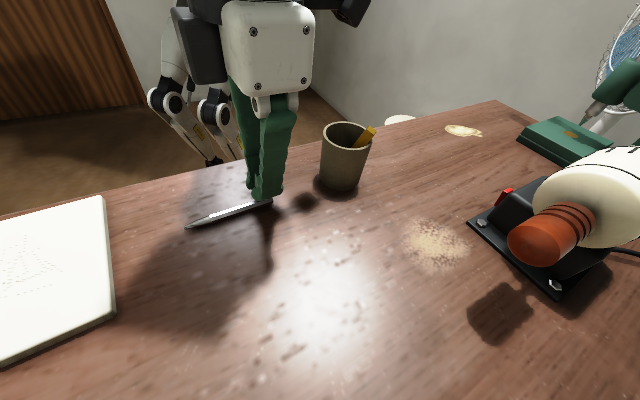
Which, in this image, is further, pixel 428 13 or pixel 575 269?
pixel 428 13

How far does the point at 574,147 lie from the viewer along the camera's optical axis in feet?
1.315

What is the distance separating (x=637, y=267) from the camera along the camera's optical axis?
0.930ft

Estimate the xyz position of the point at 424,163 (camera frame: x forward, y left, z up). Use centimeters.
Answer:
(37.8, -16.2, 5.7)

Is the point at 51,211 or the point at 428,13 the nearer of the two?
the point at 51,211

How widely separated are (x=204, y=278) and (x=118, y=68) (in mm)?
2118

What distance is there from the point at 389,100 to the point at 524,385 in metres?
1.585

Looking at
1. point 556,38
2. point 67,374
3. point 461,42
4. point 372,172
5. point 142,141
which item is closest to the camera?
point 67,374

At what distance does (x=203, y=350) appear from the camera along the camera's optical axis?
0.609 ft

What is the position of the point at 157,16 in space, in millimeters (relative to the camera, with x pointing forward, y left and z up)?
(1515, 1010, 1140)

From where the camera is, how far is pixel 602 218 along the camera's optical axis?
195 millimetres

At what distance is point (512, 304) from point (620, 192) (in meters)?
0.126

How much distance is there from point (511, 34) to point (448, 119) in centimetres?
79.3

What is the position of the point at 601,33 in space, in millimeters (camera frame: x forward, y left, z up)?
(740, -854, 505)

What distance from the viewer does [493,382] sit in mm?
191

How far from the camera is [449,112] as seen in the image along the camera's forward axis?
51.0 cm

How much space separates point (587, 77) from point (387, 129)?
87.0 cm

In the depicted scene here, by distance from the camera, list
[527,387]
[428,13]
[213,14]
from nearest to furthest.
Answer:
[213,14], [527,387], [428,13]

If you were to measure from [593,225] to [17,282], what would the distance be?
0.450m

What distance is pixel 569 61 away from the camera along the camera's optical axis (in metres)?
0.815

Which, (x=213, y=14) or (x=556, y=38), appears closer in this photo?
(x=213, y=14)

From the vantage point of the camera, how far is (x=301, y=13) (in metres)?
0.130

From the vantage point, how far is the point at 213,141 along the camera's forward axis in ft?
5.336
